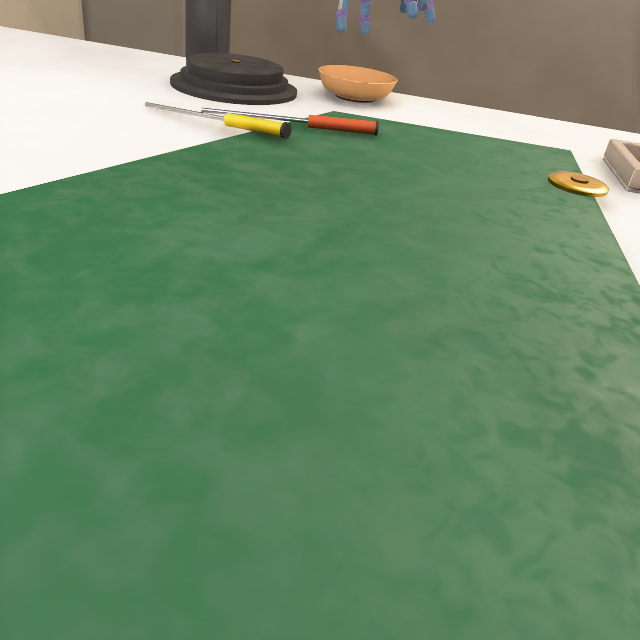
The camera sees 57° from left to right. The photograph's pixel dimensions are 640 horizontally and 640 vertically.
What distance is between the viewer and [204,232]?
65.5cm

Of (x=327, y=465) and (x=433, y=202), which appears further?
(x=433, y=202)

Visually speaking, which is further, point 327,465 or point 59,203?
point 59,203

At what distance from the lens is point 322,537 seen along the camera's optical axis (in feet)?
1.112

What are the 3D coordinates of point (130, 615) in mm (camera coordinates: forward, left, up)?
(289, 92, -144)

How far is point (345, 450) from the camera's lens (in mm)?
399

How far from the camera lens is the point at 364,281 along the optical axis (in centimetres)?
60.3

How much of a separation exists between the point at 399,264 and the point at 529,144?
2.158ft

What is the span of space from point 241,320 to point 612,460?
0.308 meters

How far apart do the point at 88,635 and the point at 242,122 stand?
2.838 feet

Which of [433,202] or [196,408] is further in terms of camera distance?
[433,202]

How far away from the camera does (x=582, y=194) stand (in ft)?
3.013

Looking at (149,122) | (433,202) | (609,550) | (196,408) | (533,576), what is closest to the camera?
(533,576)

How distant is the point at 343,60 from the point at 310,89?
6.119 feet

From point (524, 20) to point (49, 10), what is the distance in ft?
7.605

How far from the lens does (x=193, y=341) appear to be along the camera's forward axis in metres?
0.483

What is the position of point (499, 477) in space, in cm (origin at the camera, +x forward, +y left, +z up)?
(39.5, -11.9, -10.5)

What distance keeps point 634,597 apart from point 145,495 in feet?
0.927

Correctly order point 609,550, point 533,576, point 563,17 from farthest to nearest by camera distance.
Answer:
point 563,17 → point 609,550 → point 533,576

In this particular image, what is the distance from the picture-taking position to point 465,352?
515mm

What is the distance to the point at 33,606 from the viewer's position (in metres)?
0.287

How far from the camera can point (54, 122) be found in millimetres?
973

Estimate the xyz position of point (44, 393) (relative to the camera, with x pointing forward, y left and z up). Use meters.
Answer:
(0.412, 0.191, -0.051)
